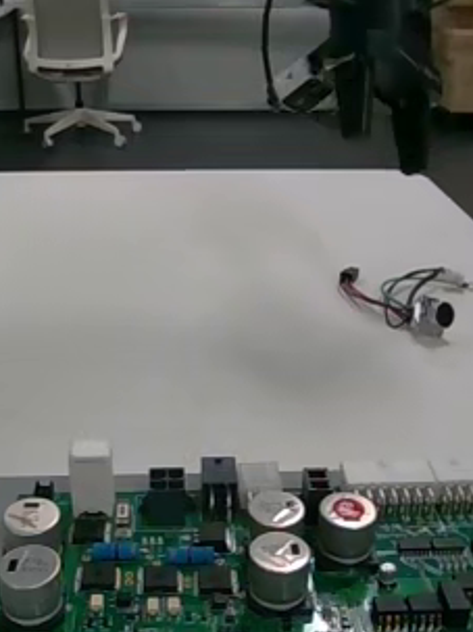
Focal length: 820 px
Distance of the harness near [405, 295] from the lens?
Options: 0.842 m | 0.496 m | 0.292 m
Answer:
0.842 m
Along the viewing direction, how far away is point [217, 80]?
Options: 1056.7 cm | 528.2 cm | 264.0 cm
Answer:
528.2 cm
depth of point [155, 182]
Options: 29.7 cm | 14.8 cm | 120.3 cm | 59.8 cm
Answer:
120.3 cm
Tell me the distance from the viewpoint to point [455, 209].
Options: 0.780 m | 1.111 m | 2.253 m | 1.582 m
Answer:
1.111 m
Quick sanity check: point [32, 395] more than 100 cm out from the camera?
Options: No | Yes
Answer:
No
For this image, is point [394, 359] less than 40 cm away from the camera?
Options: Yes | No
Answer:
No
